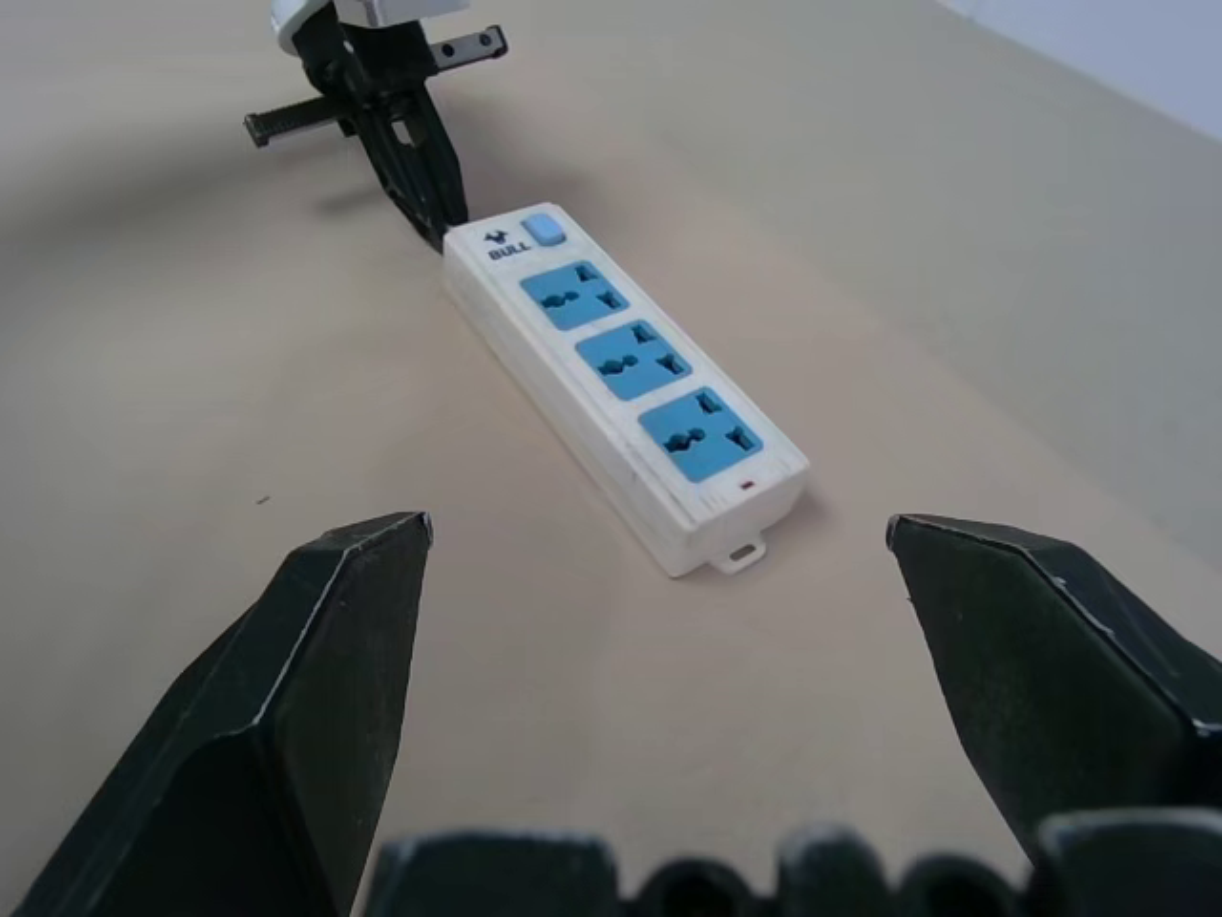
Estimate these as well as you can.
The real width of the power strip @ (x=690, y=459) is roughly 6 centimetres.
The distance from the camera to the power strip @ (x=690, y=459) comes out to 25 centimetres.
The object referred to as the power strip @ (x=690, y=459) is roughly 18 centimetres long.
